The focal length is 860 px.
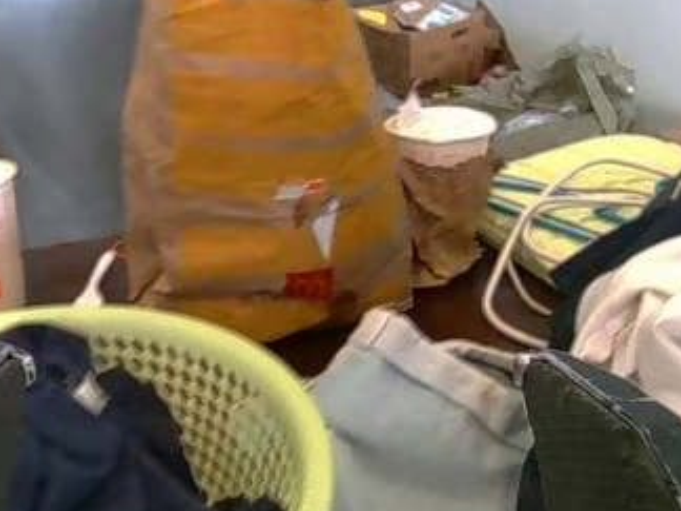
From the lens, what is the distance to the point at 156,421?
48.7cm

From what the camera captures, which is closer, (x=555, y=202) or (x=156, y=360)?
(x=156, y=360)

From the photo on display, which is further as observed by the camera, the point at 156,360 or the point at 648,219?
the point at 648,219

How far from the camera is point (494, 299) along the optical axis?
0.726 m

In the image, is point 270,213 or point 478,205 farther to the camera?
point 478,205

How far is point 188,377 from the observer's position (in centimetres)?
51.2

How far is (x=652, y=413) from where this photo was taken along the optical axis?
0.095m

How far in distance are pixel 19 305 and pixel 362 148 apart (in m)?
0.359

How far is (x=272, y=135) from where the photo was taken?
0.548 metres

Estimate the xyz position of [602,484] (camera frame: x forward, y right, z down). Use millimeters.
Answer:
(95, 27, 24)

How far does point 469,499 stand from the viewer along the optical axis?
0.478m

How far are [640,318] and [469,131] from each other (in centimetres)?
39.6

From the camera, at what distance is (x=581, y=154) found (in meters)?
0.915

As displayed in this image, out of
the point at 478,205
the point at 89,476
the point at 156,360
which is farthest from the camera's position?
the point at 478,205

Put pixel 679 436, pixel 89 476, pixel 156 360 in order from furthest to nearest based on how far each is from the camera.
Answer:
pixel 156 360, pixel 89 476, pixel 679 436

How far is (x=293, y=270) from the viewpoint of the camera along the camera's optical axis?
24.27 inches

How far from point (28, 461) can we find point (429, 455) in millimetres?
215

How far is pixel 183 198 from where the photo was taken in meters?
0.575

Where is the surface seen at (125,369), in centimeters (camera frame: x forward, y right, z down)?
(52.6, -13.3, 7.0)

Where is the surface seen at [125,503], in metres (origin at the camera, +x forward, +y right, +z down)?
(0.400, -0.101, 0.117)

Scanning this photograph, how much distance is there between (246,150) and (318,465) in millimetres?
234

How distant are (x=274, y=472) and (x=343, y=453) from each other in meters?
0.050

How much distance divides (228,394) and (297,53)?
0.206 meters
